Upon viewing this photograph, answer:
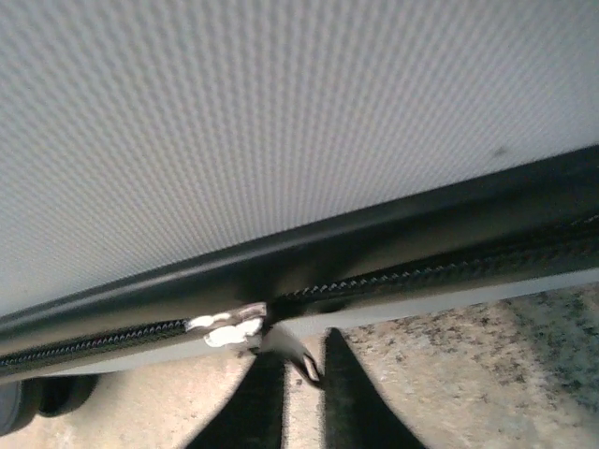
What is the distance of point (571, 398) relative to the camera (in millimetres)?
127

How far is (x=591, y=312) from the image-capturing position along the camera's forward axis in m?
0.13

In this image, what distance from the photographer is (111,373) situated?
0.757 feet

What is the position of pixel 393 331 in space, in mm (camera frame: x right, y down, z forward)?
(41, 48, 161)

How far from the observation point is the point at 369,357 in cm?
16.3

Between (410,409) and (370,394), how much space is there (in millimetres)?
106

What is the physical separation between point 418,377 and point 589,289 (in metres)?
0.07

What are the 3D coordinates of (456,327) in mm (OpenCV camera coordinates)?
(65, 44, 151)

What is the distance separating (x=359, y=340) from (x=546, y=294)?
7.7cm

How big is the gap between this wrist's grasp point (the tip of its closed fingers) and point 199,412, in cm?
13.1

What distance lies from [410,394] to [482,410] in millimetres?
27

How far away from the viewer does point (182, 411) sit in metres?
0.20

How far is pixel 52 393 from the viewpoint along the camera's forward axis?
220 millimetres

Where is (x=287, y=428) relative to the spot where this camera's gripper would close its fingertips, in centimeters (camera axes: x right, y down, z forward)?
(-0.7, 6.3, 7.3)

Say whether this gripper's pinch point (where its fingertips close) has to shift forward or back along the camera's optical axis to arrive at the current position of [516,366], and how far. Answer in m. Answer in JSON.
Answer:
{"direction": "forward", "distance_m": 0.042}

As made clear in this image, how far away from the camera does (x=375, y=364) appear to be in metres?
0.16

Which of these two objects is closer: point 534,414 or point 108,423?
point 534,414

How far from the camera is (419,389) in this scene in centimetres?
15.0

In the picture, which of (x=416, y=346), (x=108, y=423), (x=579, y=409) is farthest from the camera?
(x=108, y=423)

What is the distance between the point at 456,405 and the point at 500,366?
2.3cm

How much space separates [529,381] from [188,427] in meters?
0.16

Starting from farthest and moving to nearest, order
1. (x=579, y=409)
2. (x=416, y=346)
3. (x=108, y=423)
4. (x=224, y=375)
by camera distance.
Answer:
1. (x=108, y=423)
2. (x=224, y=375)
3. (x=416, y=346)
4. (x=579, y=409)

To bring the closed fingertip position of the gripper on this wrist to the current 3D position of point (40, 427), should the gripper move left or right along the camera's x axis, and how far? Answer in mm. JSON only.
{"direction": "left", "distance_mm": 176}

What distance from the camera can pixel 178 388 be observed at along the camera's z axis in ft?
0.67

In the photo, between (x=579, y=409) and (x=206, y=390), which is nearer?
(x=579, y=409)

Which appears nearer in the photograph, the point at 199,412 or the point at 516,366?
the point at 516,366

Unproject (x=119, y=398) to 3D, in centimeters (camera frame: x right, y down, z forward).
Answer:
(-11.0, 10.7, 22.2)
